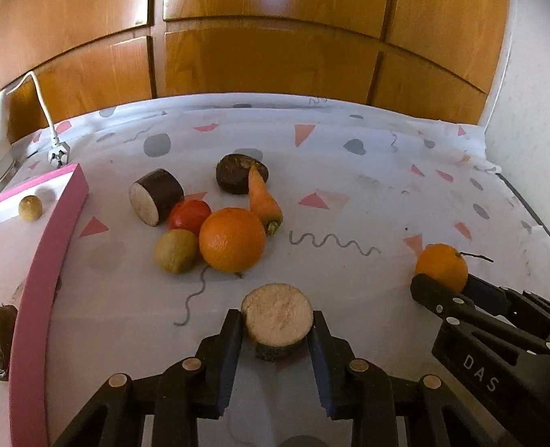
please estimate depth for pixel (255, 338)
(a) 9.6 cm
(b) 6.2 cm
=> a
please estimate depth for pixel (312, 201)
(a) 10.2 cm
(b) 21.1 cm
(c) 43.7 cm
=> b
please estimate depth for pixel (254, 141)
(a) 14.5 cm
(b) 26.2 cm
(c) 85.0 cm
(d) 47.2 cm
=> b
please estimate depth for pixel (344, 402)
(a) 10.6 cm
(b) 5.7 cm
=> b
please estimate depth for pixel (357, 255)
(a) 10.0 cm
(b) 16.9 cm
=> b
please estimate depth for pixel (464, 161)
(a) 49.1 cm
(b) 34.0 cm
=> b
